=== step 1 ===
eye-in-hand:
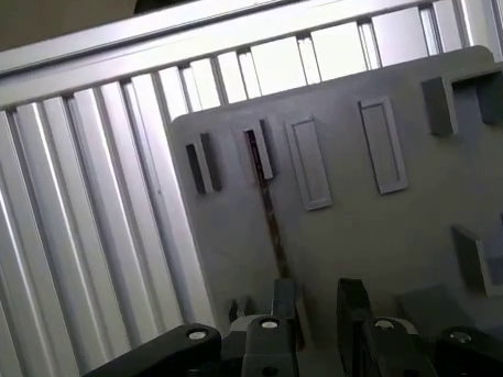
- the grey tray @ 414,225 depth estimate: 27.0 cm
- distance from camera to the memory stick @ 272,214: 27.8 cm
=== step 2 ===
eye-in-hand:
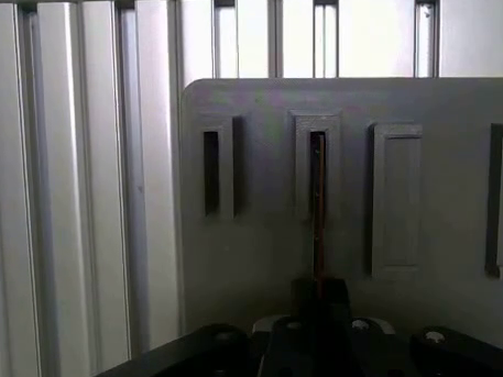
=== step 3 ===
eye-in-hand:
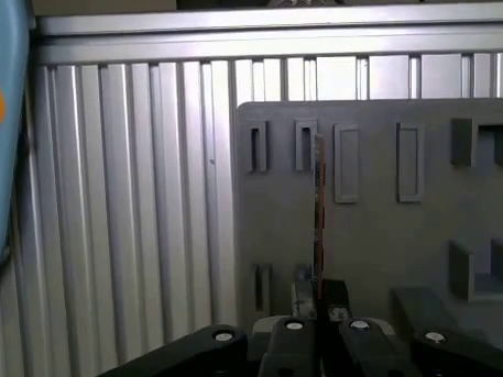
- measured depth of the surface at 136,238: 35.4 cm
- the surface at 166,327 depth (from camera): 36.3 cm
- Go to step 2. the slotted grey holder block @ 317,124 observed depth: 15.0 cm
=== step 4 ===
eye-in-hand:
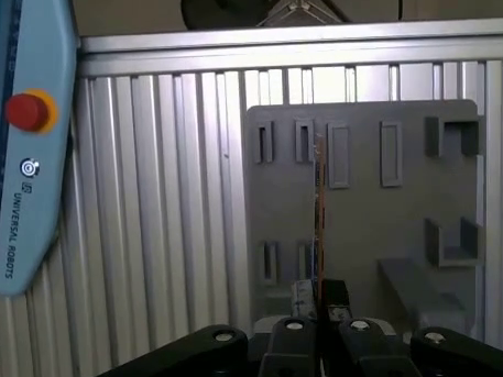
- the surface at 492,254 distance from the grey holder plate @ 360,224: 12.9 cm
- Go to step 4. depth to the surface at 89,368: 45.0 cm
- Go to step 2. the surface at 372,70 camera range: 16.4 cm
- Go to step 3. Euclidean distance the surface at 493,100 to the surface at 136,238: 29.2 cm
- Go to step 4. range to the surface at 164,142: 40.8 cm
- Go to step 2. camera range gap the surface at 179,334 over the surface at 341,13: 2.6 cm
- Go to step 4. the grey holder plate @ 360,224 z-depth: 39.5 cm
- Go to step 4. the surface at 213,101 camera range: 40.0 cm
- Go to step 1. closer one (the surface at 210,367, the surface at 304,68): the surface at 210,367
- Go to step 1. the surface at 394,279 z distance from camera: 27.6 cm
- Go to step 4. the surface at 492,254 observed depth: 39.4 cm
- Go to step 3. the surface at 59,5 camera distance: 120.7 cm
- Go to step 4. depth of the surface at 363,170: 38.6 cm
